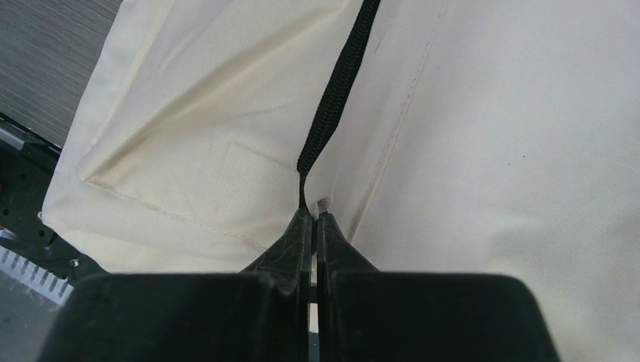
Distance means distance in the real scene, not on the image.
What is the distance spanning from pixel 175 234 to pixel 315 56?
135 mm

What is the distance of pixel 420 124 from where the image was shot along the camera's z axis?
0.188 m

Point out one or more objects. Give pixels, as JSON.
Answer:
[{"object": "black zipper", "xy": [336, 90]}]

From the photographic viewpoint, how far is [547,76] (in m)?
0.183

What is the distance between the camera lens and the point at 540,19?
0.606ft

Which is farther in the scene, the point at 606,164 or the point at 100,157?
the point at 100,157

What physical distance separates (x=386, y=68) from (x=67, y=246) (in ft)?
1.089

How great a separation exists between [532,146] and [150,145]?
8.83 inches

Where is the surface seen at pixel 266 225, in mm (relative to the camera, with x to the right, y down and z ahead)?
(-33, 26, 191)

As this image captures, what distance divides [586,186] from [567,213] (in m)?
0.018

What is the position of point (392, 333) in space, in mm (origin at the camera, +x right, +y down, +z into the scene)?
(7, 14, 31)

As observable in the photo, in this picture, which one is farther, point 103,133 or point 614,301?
point 103,133

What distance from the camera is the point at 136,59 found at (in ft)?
0.662

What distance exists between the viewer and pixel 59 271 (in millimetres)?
317

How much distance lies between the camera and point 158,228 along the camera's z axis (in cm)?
20.0

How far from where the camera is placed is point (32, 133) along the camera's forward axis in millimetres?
312

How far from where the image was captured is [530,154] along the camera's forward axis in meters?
0.181
